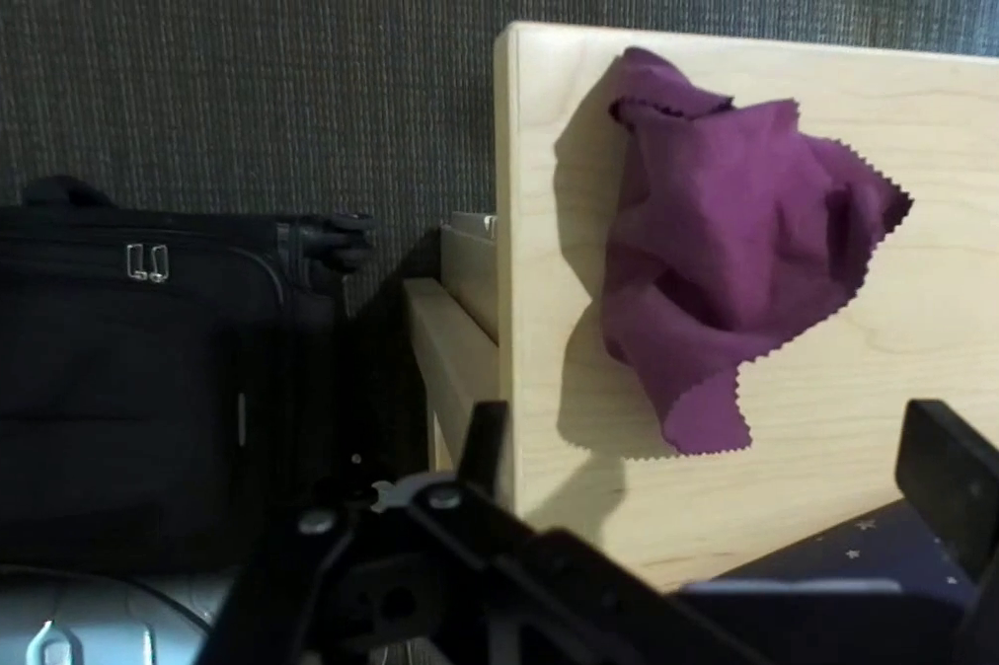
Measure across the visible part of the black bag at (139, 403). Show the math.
Actual size: about 35.5 cm
Edges: (126, 571), (155, 212)
Apparent size = sqrt((155 - 126)^2 + (571 - 212)^2) = 360 px
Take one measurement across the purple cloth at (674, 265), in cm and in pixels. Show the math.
Actual size: about 8.9 cm
Edges: (611, 355), (791, 100)
Apparent size = sqrt((791 - 611)^2 + (355 - 100)^2) = 312 px
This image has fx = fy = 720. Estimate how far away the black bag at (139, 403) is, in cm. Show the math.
Distance from the camera = focal length * actual size / apparent size = 720 * 35.5 / 360 = 71.0 cm
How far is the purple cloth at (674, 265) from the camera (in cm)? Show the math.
Distance from the camera = focal length * actual size / apparent size = 720 * 8.9 / 312 = 20.5 cm
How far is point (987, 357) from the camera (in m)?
0.288
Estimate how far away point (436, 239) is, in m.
0.953
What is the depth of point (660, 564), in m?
0.262
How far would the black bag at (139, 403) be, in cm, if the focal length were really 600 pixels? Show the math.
Distance from the camera = focal length * actual size / apparent size = 600 * 35.5 / 360 = 59.2 cm
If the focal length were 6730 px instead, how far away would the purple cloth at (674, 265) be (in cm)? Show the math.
Distance from the camera = focal length * actual size / apparent size = 6730 * 8.9 / 312 = 192.0 cm
